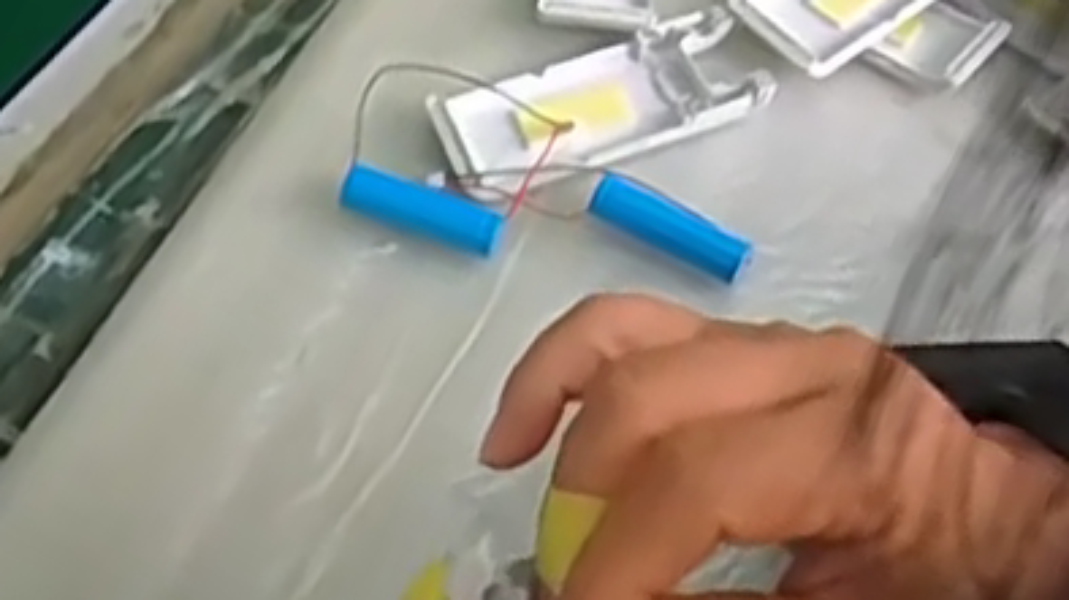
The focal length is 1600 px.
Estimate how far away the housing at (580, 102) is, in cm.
51.2
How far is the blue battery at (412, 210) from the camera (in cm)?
48.7
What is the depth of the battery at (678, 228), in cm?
48.4
